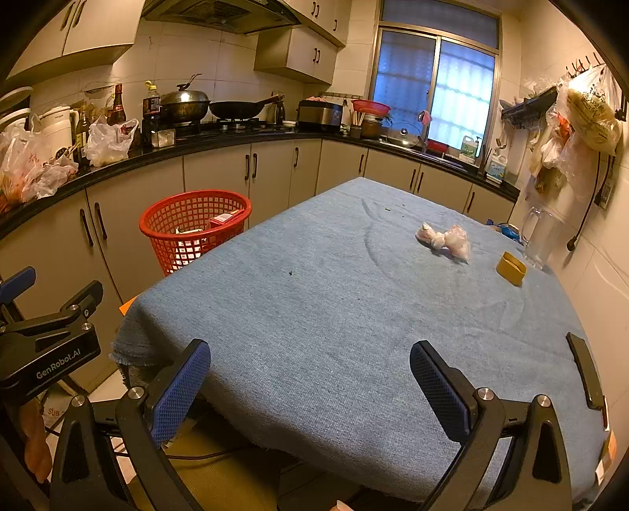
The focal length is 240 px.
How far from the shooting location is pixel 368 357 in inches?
7.59

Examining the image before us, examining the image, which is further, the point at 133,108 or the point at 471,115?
the point at 471,115

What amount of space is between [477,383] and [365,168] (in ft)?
5.295

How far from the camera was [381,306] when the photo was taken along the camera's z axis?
25.0 cm

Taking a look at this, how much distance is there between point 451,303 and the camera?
271 mm

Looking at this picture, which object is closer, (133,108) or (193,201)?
(193,201)

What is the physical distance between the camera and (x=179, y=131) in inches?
34.42

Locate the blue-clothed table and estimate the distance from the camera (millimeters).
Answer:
[334, 315], 230 millimeters

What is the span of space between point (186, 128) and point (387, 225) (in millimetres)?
1058

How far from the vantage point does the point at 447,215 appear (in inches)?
22.39

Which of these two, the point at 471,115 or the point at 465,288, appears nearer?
the point at 465,288

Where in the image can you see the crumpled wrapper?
(444, 241)

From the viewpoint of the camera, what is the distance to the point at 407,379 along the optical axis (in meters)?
0.176

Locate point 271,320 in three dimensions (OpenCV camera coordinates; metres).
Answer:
(-0.035, 0.044, 0.214)

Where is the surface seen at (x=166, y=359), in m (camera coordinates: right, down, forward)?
(-0.153, 0.093, 0.211)

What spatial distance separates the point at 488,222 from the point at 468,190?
15.73 inches

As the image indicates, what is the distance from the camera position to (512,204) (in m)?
1.117

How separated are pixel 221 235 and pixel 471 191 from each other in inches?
61.08

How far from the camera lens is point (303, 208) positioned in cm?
43.3
